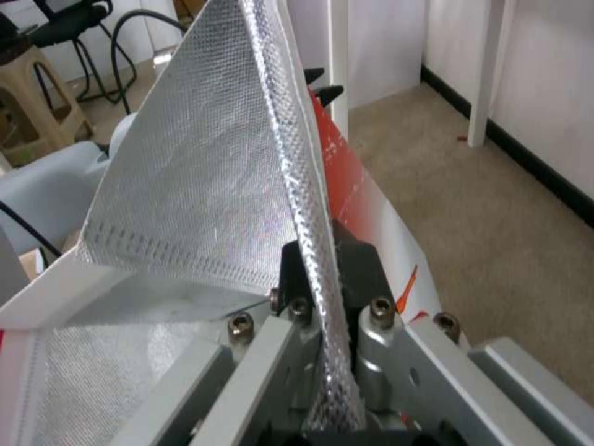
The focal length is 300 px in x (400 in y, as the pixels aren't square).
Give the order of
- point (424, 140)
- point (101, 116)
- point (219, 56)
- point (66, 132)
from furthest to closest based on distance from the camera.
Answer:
point (101, 116) → point (66, 132) → point (424, 140) → point (219, 56)

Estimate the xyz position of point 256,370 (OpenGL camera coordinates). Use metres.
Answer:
(-0.010, -0.026, -0.071)

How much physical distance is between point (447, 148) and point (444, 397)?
1.211m

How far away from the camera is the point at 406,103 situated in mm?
1364

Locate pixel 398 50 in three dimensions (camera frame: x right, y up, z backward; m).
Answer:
(0.453, 0.591, -1.360)

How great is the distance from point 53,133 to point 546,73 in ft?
6.370

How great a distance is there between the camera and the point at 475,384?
0.064 metres

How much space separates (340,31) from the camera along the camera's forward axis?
32.39 inches

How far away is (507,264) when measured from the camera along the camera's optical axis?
0.804 m

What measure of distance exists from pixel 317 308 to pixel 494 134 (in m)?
1.252

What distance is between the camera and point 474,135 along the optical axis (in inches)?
43.27

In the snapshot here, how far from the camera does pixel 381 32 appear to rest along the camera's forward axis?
129.7 cm

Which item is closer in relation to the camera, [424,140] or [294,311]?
[294,311]

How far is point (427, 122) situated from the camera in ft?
4.093

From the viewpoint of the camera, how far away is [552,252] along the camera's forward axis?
79.6 cm

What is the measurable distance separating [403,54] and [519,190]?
701 millimetres

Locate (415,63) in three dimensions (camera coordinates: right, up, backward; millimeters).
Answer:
(550, 568, -1413)

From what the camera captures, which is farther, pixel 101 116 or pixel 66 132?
pixel 101 116

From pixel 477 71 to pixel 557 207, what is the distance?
0.396 m

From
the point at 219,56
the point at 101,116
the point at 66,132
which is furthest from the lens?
the point at 101,116

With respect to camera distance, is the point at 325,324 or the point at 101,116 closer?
the point at 325,324

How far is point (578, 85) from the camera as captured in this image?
2.547 feet

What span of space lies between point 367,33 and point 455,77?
1.305 ft
